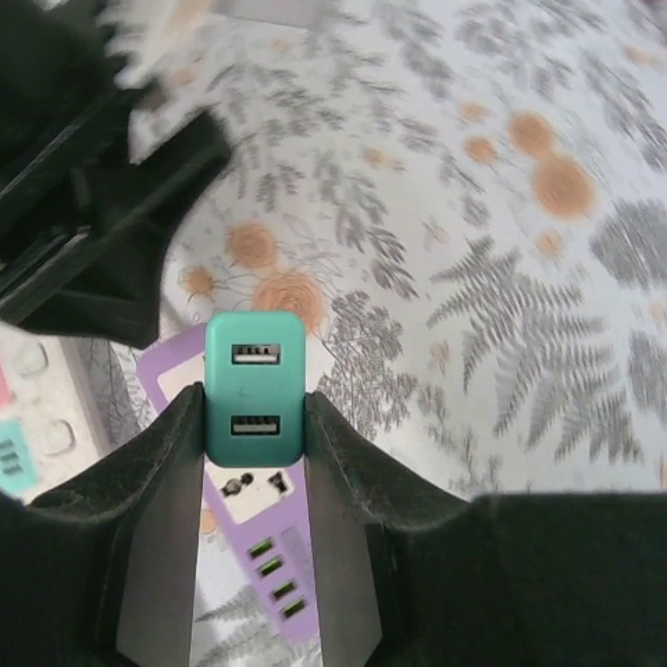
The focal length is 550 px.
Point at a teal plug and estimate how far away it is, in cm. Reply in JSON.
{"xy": [254, 350], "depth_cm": 13.9}
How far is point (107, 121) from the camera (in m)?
0.162
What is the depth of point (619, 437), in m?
0.317
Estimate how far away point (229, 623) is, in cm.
28.3
